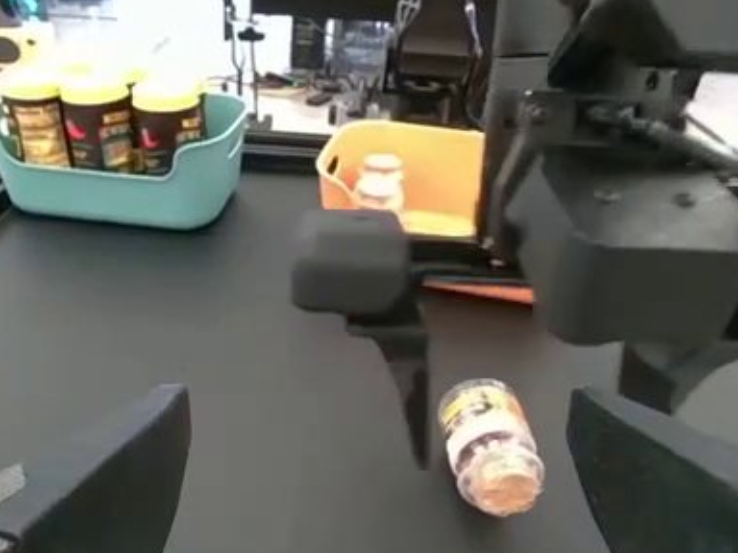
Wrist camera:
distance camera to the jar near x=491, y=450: 277 mm
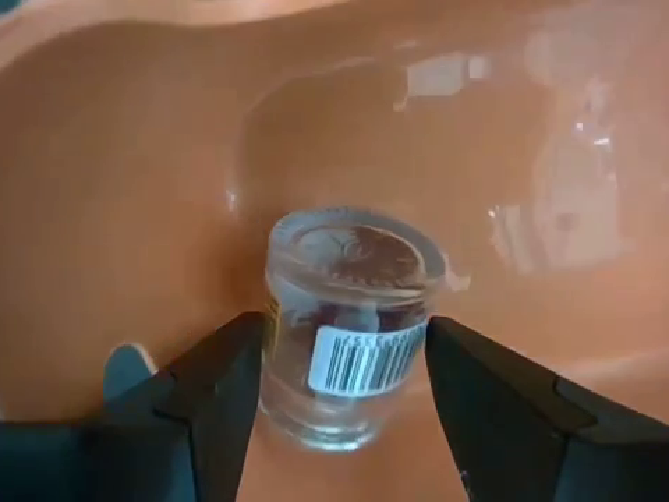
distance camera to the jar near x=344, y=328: 91 mm
